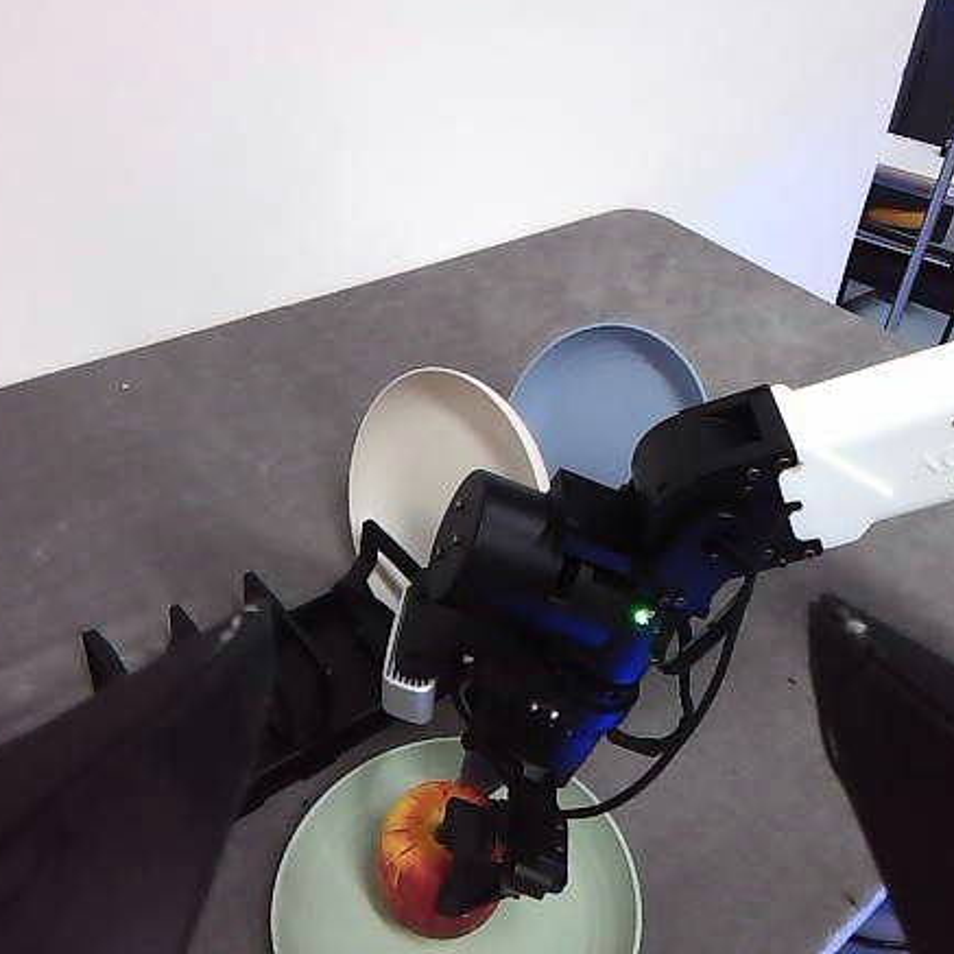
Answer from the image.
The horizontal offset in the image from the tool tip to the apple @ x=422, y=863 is 61 millimeters left.
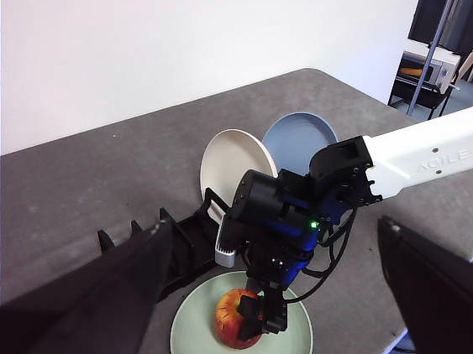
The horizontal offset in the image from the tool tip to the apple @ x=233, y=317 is 56 millimeters left.
